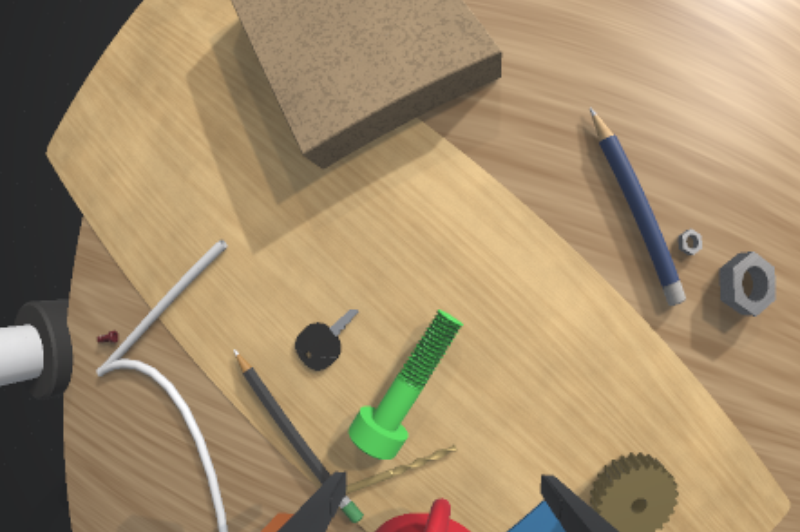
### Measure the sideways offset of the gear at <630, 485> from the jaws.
4.2 inches to the right or so.

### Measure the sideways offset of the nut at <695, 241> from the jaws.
5.8 inches to the right or so.

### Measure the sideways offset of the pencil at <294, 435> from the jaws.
3.4 inches to the left or so.

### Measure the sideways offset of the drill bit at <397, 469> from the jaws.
0.9 inches to the left or so.

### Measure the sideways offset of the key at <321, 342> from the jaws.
2.7 inches to the left or so.

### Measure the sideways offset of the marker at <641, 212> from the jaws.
4.3 inches to the right or so.

